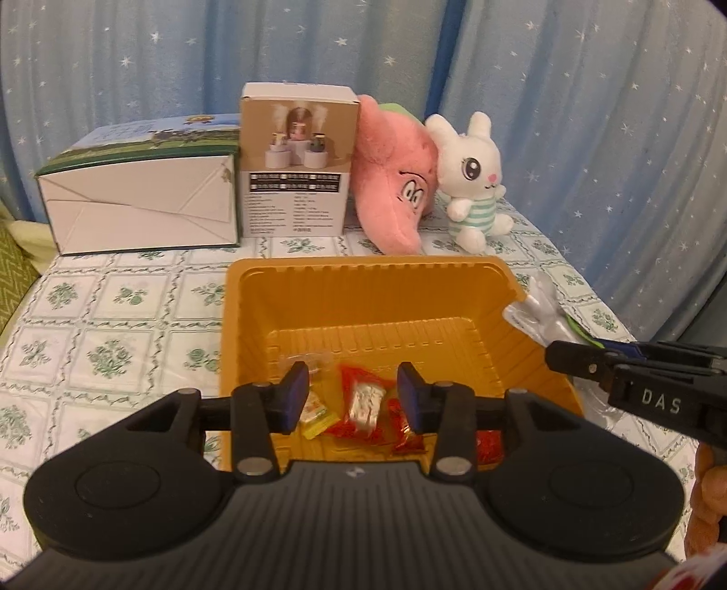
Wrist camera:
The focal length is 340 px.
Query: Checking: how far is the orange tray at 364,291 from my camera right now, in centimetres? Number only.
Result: 30.7
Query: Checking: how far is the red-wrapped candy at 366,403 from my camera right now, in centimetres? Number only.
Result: 23.7
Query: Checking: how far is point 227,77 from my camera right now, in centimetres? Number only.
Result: 57.3
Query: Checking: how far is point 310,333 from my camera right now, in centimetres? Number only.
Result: 31.2
